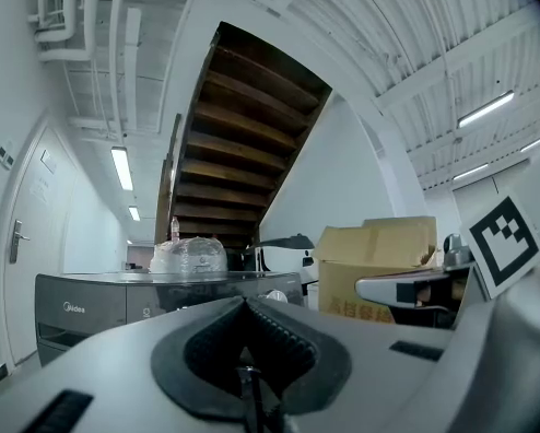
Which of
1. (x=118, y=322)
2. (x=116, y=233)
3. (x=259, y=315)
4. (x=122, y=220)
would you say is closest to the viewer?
(x=259, y=315)

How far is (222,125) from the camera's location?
4.390ft

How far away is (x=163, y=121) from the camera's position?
4.559 ft

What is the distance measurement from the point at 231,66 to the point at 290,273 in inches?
61.59

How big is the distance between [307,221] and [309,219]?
0.040 metres

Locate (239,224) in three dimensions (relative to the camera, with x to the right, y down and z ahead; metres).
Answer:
(-0.444, 0.123, 2.412)

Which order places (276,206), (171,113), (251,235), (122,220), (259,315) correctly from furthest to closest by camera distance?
(122,220) > (251,235) > (276,206) > (171,113) > (259,315)

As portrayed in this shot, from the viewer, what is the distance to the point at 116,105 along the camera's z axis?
0.938 metres

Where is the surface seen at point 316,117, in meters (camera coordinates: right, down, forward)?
(0.524, -1.054, 1.625)

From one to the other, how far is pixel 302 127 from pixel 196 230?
1.775 meters

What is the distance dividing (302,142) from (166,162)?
5.611ft

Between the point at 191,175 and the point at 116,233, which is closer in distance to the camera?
the point at 191,175

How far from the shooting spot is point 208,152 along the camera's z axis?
1.465 metres

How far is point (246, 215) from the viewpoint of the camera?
226.2 centimetres

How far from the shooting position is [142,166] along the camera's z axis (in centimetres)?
218.8

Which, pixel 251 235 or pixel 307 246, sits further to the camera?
pixel 251 235

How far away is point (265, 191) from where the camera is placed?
2.194 meters

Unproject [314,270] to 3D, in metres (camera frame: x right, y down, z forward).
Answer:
(0.399, 0.475, 1.424)

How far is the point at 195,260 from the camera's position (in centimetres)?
105.1

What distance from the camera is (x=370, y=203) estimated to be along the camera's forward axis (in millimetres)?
1337

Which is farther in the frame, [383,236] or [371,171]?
[371,171]

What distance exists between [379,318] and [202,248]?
3.676 feet

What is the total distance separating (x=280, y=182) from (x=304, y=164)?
0.356 meters
